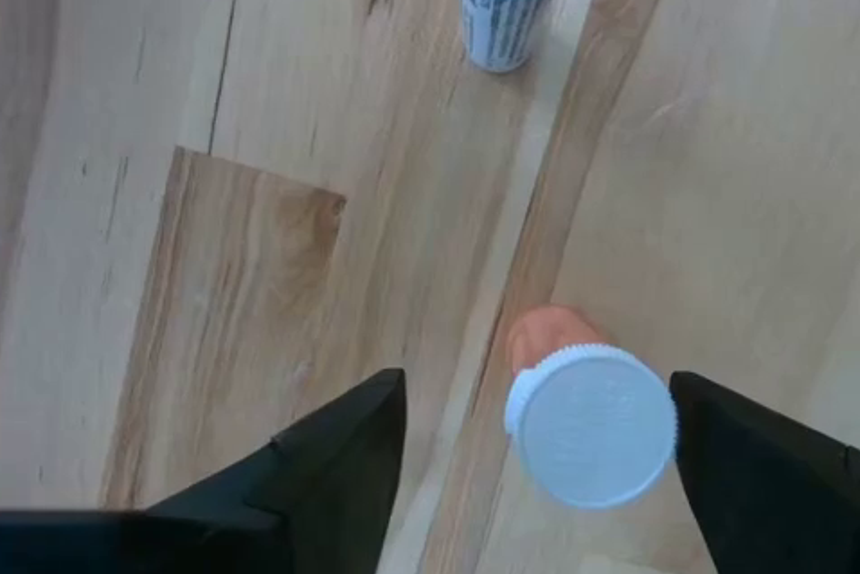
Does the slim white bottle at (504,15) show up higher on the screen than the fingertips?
Yes.

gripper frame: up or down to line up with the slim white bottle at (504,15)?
In the gripper's frame, pointing straight at the slim white bottle at (504,15) requires the gripper to move up.

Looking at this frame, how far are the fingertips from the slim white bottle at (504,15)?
About 0.070 m from the slim white bottle at (504,15).

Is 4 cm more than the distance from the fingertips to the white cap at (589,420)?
Yes.

